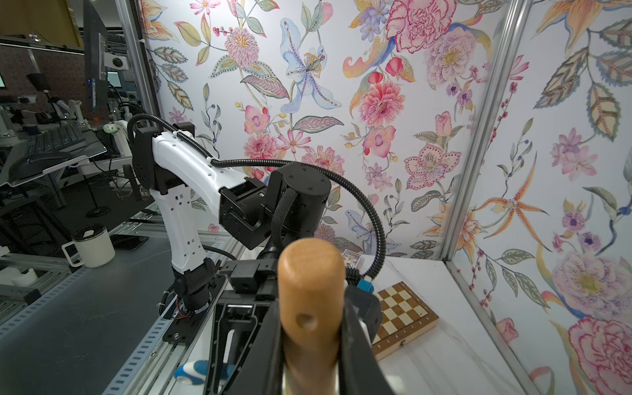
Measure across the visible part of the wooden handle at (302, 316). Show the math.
Real size ≈ 2.1 cm
Opposite edges: (280, 316), (341, 316)
Apparent size = 341 - 280 = 61 px
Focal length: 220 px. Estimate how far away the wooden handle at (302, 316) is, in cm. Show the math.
Depth = focal length × real size / apparent size = 220 × 2.1 / 61 = 7.6 cm
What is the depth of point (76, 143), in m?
0.576
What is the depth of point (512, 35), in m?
0.558
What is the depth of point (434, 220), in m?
0.784
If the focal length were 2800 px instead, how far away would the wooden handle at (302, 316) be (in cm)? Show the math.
Depth = focal length × real size / apparent size = 2800 × 2.1 / 61 = 96.4 cm
